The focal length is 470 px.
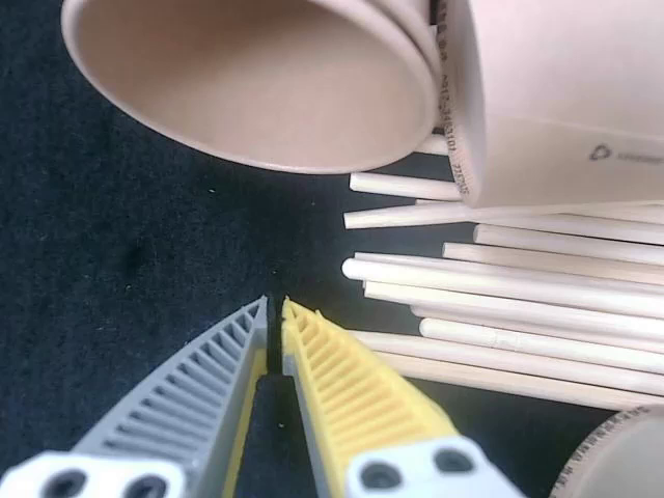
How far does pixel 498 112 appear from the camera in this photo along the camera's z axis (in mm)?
80

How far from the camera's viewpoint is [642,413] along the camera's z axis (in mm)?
128

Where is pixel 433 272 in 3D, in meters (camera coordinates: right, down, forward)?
(0.031, 0.008, 0.131)

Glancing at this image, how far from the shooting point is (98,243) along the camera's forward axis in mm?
137

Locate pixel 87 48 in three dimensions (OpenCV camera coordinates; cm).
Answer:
(-4.7, -3.9, 9.6)

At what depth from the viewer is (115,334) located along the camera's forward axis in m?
0.137

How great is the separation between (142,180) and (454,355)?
10.1cm

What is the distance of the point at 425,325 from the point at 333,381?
0.044m

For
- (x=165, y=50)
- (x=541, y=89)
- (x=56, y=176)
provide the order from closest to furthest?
1. (x=541, y=89)
2. (x=165, y=50)
3. (x=56, y=176)

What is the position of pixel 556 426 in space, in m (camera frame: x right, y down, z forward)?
(0.065, 0.051, 0.131)

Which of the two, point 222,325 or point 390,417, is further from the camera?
point 222,325

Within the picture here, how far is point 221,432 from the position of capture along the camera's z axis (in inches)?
3.42

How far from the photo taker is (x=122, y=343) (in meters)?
0.136

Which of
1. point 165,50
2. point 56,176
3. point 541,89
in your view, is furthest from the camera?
point 56,176

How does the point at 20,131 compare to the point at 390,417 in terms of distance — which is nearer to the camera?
the point at 390,417

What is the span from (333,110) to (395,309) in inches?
2.30

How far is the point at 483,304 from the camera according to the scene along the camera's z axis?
0.431ft

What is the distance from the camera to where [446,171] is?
0.442 feet

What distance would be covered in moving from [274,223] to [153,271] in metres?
0.037

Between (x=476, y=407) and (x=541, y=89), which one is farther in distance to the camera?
(x=476, y=407)

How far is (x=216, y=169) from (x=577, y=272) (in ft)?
0.346

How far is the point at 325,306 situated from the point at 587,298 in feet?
0.235

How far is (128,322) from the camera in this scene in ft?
0.447
